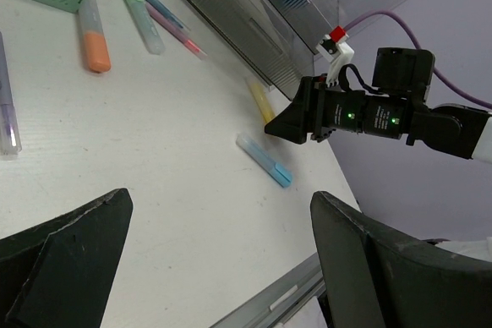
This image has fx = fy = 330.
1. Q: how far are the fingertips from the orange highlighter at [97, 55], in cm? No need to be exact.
27 centimeters
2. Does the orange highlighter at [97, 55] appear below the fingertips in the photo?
no
